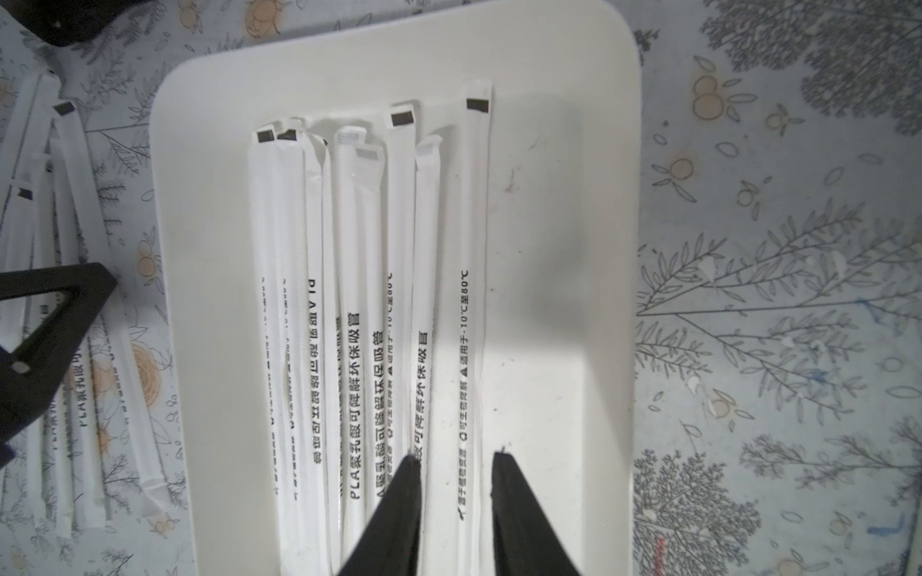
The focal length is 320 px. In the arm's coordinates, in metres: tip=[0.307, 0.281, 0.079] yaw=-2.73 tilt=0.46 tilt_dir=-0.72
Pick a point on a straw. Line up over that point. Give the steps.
Straw: pixel (473, 224)
Where the gripper would land: (483, 396)
Gap right in the picture ~ -0.006 m
Gap up in the picture ~ 0.074 m
Picture right, in the arm's axes = (cos(yaw), sin(yaw)) = (cos(-2.73), sin(-2.73)) = (-0.916, -0.400)
Picture up, in the arm's axes = (-sin(yaw), cos(yaw)) = (0.400, -0.916)
Move = gap right * picture right + gap up * picture up = -0.006 * (-0.916, -0.400) + 0.074 * (0.400, -0.916) = (0.035, -0.065) m
Target = tip + move = (0.307, 0.281) + (0.035, -0.065) = (0.342, 0.216) m
Length of the move = sqrt(0.035**2 + (-0.065)**2) = 0.074 m
Lined up before the move (within 0.02 m)? 0.074 >= 0.02, so no
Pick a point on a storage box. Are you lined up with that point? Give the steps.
Storage box: pixel (549, 149)
Where the gripper would land: (483, 396)
Gap right in the picture ~ 0.027 m
Gap up in the picture ~ 0.104 m
Picture right, in the arm's axes = (cos(yaw), sin(yaw)) = (cos(-2.73), sin(-2.73)) = (-0.916, -0.400)
Picture up, in the arm's axes = (-sin(yaw), cos(yaw)) = (0.400, -0.916)
Move = gap right * picture right + gap up * picture up = 0.027 * (-0.916, -0.400) + 0.104 * (0.400, -0.916) = (0.017, -0.106) m
Target = tip + move = (0.307, 0.281) + (0.017, -0.106) = (0.324, 0.175) m
Length of the move = sqrt(0.017**2 + (-0.106)**2) = 0.107 m
Lined up (within 0.02 m)? 0.107 >= 0.02, so no
